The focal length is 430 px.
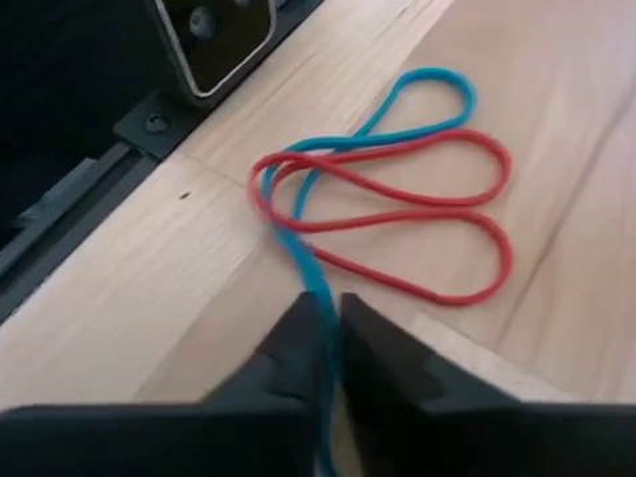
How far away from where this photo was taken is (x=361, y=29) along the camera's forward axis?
6.05 inches

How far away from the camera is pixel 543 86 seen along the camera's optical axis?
0.14 m

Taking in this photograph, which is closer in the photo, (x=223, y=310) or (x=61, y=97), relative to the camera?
(x=223, y=310)

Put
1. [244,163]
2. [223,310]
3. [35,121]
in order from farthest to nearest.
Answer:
[35,121]
[244,163]
[223,310]

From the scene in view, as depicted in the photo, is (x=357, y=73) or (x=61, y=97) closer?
(x=357, y=73)

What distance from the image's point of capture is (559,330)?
10.5 centimetres

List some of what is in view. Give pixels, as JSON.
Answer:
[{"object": "red band", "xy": [420, 198]}, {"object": "blue band", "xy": [309, 272]}]

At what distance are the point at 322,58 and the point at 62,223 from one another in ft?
0.32

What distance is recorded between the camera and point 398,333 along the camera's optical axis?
0.09 meters

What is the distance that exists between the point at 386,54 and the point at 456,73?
0.02 meters

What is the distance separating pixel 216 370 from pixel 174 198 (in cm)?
5.2

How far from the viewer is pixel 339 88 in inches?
5.56

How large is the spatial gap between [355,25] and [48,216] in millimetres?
121

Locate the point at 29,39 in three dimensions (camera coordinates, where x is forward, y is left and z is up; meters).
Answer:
(0.476, 0.336, 0.233)

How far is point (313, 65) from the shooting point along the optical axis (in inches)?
5.75

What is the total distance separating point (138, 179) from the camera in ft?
0.41

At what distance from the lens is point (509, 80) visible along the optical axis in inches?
5.57

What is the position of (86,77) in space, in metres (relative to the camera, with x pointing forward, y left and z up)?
(0.496, 0.277, 0.193)
